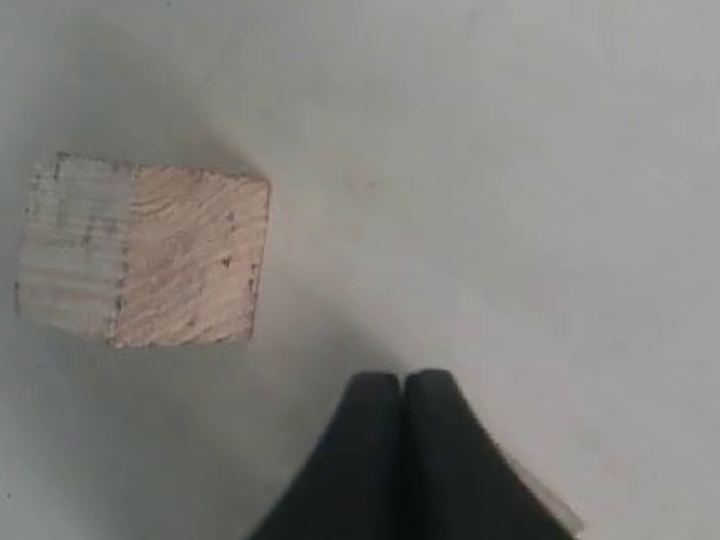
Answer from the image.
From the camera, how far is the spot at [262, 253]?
Around 279 mm.
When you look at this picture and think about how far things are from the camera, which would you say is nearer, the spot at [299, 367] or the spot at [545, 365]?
The spot at [545, 365].
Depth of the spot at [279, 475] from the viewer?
Around 272 mm.
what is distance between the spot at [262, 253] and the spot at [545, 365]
Around 101 mm.
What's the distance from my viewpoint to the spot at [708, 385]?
Around 191 mm.
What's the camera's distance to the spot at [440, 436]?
Around 98 mm.
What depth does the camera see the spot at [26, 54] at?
Around 376 mm.
